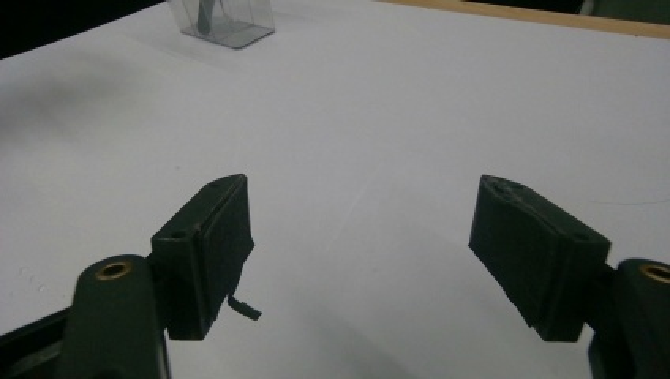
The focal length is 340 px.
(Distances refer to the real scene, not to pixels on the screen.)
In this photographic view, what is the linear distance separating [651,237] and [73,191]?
0.34 meters

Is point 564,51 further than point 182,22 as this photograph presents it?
No

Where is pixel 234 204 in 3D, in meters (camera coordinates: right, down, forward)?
(-0.026, 0.004, 0.090)

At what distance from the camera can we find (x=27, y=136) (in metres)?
0.29

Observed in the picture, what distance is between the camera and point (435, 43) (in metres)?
0.33

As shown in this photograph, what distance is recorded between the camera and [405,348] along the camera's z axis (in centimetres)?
14.0

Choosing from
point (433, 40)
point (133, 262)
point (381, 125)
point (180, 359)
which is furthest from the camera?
point (433, 40)

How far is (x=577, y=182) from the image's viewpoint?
19.1 cm

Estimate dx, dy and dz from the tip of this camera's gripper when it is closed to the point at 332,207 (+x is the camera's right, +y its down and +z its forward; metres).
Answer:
(-0.010, 0.002, 0.085)

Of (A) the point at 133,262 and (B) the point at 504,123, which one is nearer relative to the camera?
(A) the point at 133,262

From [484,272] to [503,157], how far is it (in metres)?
0.09

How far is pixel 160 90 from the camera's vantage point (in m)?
0.32

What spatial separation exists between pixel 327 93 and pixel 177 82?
153mm

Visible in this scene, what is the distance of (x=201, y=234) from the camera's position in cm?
7.2

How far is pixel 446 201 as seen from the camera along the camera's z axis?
19.2cm

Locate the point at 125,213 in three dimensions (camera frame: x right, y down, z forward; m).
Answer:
(-0.129, 0.015, 0.212)

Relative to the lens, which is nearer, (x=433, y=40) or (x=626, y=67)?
(x=626, y=67)

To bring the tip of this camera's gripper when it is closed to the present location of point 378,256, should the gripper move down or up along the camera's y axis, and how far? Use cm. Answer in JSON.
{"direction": "down", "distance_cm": 2.5}

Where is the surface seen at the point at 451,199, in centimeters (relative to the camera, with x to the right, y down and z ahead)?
(6.6, 0.5, 19.3)

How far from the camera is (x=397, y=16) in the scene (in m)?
0.39

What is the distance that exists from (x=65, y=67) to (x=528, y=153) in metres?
0.47

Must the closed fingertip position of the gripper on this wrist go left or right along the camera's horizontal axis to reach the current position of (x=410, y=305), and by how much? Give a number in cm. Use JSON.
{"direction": "right", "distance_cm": 2.5}

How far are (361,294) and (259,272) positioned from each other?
2.06 inches

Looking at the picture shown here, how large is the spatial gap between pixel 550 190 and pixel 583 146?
1.95 inches

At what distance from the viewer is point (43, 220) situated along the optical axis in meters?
0.22

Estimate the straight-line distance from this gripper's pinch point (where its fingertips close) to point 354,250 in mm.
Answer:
67

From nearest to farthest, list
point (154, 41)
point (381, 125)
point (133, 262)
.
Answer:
point (133, 262) → point (381, 125) → point (154, 41)
